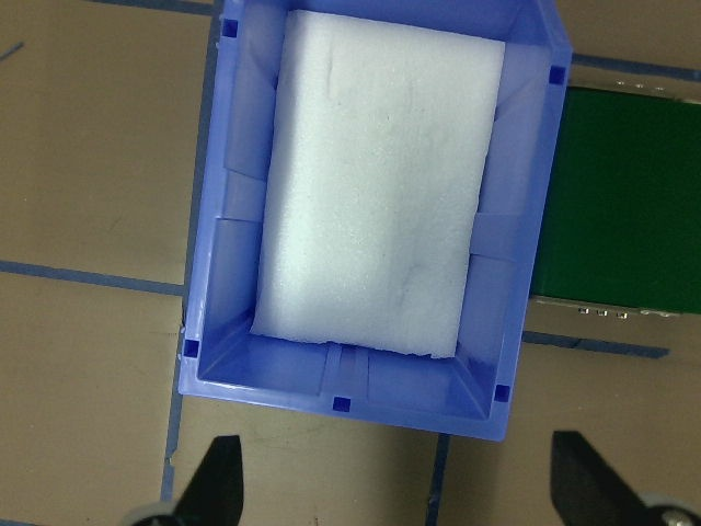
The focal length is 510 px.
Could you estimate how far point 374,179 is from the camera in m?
0.403

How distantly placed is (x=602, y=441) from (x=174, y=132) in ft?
1.515

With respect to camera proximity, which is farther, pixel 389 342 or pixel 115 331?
pixel 115 331

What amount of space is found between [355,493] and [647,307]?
0.288 metres

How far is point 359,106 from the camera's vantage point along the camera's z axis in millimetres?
399

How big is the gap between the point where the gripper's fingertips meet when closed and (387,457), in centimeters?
31.5

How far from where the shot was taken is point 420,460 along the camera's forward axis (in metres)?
0.453

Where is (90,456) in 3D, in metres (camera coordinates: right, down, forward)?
(-0.236, 0.172, 0.455)

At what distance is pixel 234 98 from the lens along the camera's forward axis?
1.000ft

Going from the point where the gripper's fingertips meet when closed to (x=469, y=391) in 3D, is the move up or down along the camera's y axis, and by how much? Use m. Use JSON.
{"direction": "down", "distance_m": 0.030}

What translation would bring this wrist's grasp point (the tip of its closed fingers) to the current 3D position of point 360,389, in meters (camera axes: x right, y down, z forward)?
(-0.008, 0.023, 0.169)

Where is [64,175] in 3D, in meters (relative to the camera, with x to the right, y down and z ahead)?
(-0.249, -0.077, 0.437)

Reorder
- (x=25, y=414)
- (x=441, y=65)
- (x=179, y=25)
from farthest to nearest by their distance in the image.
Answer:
(x=25, y=414) → (x=179, y=25) → (x=441, y=65)

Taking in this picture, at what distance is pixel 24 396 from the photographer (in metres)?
0.452

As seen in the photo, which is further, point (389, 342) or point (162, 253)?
point (162, 253)

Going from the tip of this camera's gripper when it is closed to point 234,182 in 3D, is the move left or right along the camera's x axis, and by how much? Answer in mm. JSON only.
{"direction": "left", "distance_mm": 88}

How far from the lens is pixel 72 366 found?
1.474 feet

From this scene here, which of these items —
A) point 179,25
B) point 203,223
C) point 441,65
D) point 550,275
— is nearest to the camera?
point 203,223

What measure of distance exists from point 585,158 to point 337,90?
7.51 inches

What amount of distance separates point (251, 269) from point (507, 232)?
0.635ft

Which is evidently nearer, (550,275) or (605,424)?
(550,275)

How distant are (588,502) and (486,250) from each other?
0.827 feet

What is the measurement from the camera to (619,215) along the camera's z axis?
0.363 m

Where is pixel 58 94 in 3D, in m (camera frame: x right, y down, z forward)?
(-0.251, -0.145, 0.431)

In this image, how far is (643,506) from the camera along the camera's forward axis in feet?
0.361

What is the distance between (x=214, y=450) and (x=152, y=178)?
0.353 metres

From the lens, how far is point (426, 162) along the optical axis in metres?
0.402
